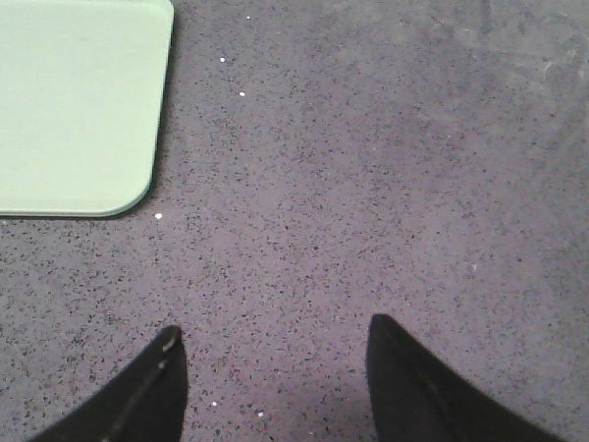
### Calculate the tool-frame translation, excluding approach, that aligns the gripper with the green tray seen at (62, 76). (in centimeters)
left 18.9 centimeters; up 4.3 centimeters

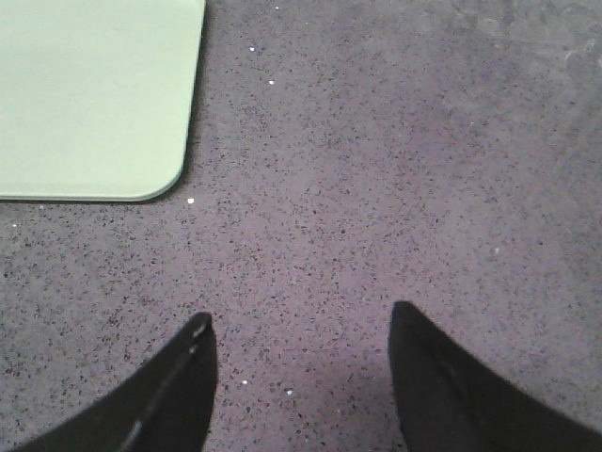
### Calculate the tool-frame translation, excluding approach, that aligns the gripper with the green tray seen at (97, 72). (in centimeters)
left 18.4 centimeters; up 4.3 centimeters

